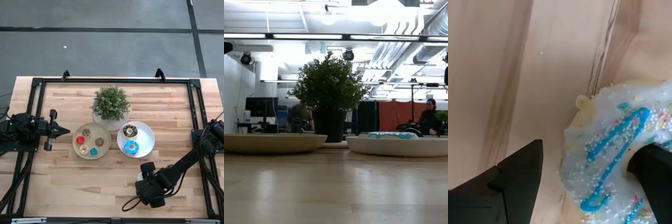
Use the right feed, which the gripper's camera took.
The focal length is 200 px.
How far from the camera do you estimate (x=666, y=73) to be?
11.0 centimetres

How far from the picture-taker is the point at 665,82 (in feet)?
0.286

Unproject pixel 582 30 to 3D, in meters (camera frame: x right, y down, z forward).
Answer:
(0.012, -0.044, 0.108)

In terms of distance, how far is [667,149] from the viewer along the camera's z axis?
86 millimetres

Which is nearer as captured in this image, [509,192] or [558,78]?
[509,192]

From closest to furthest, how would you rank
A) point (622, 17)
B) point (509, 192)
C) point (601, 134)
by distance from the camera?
point (509, 192), point (601, 134), point (622, 17)

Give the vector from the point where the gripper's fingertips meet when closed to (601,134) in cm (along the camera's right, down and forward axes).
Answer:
(0.1, -1.0, -2.4)

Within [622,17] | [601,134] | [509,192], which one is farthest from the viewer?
[622,17]

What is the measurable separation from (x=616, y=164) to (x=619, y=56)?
2.31 inches

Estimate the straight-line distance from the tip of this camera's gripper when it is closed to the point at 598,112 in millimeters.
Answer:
28

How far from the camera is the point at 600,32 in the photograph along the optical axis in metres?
0.108

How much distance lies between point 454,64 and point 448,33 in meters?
0.016

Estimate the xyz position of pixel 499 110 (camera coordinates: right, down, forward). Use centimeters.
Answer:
(-3.3, -0.1, 11.5)

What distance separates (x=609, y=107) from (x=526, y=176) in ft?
0.144

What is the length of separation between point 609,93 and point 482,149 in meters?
0.079

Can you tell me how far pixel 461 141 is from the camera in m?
0.119

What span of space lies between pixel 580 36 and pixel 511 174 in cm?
7.8

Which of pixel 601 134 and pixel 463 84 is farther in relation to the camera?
pixel 463 84

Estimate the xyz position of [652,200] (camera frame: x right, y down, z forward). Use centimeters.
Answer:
(4.0, 3.8, 8.4)

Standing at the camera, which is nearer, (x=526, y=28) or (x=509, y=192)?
(x=509, y=192)

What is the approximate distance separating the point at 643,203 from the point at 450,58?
0.402ft

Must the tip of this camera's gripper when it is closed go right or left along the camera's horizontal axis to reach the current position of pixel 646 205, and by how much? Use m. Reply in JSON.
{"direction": "right", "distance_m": 0.024}

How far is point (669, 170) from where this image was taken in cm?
7.1

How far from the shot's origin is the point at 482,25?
4.25 inches

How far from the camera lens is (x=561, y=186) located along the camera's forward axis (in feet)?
0.402

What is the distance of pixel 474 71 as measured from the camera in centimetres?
11.2

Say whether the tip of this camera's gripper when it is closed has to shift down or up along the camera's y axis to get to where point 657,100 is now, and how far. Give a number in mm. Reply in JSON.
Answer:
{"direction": "up", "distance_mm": 24}
